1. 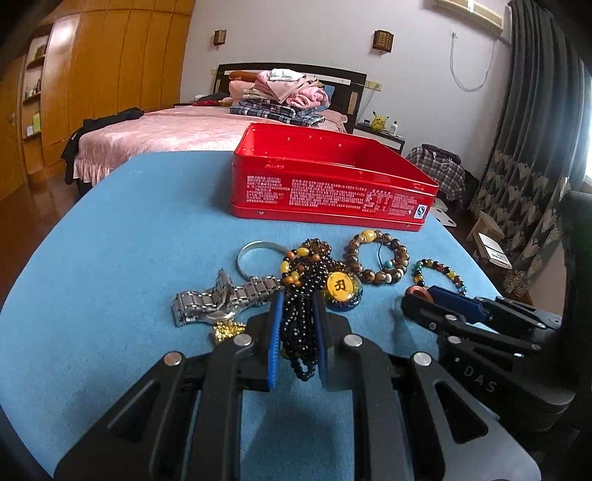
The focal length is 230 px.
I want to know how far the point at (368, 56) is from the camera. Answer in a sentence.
I'd estimate 169.3cm.
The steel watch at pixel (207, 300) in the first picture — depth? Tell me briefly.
13.6cm, roughly.
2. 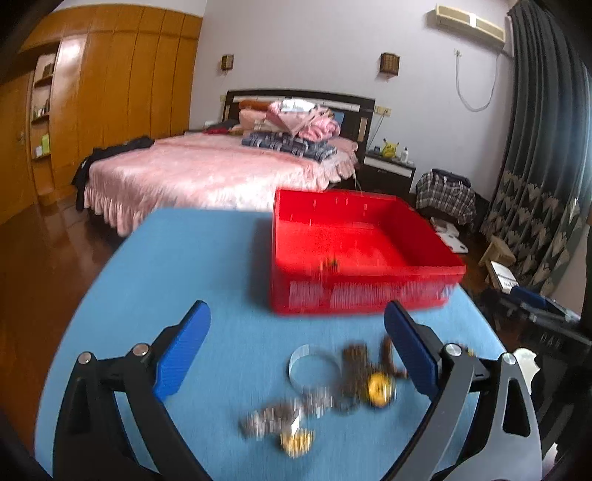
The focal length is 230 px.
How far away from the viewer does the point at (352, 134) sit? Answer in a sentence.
It's 215.9cm away.
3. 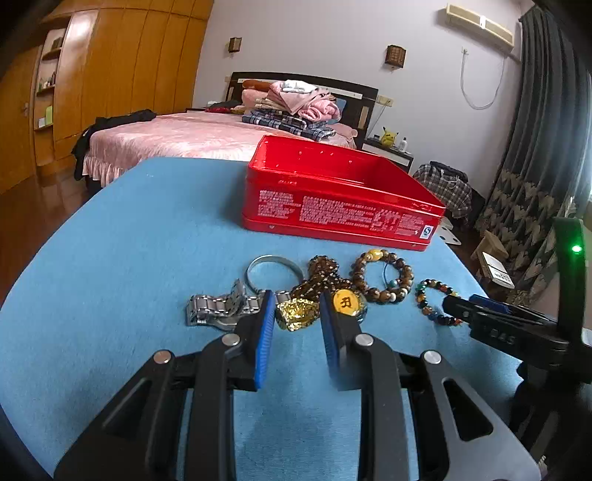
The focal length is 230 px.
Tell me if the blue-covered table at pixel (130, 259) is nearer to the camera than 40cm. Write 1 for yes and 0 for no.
1
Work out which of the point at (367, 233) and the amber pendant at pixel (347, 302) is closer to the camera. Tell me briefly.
The amber pendant at pixel (347, 302), it seems.
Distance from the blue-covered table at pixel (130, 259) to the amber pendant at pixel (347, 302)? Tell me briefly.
approx 19.6cm
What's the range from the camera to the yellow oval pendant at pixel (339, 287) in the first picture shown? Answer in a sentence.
Its depth is about 16.8cm.
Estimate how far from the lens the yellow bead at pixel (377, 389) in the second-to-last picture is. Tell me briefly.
Close to 16.4cm.
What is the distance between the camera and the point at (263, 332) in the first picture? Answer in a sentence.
It's roughly 7.9cm from the lens.
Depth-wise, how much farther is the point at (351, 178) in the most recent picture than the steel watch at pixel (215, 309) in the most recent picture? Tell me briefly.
30.6cm more distance.
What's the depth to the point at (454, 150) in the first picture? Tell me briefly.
183.6cm, roughly.
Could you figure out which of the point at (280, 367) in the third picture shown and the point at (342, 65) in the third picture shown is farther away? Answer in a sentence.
The farther one is the point at (342, 65) in the third picture shown.
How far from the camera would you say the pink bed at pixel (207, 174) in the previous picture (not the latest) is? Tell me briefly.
Close to 79.1cm.
